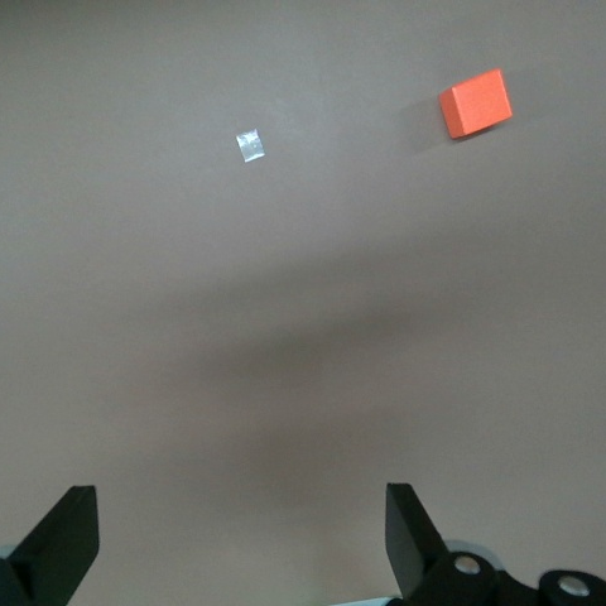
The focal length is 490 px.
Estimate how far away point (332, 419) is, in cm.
61.4
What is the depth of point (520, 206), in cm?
54.2
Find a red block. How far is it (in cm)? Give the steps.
Location: (476, 104)
Edges: (467, 80), (485, 127)
Apparent size = √((485 - 467)² + (127 - 80)²) = 50 px
Real size ≈ 4.9 cm
Distance from the camera = focal length × real size / apparent size = 490 × 4.9 / 50 = 48.0 cm
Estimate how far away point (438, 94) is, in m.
0.518
